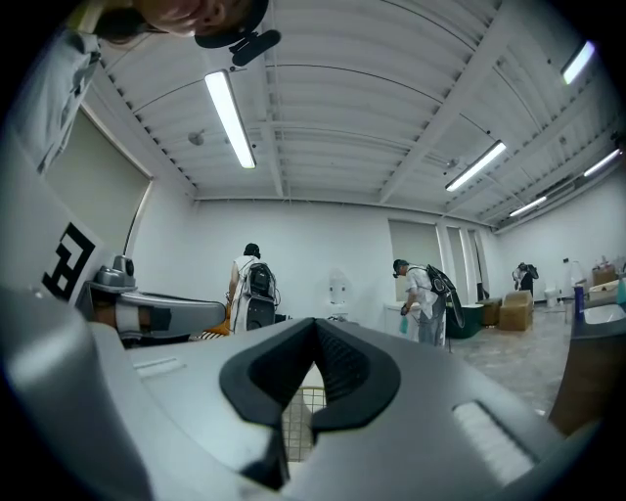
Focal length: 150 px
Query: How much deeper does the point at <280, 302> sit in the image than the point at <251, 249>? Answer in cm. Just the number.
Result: 54
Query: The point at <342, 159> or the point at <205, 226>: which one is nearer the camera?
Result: point at <342, 159>
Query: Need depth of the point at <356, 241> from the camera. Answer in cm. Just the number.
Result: 267
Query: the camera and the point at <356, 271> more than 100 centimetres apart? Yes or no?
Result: yes
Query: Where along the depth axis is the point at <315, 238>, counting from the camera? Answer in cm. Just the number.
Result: 264
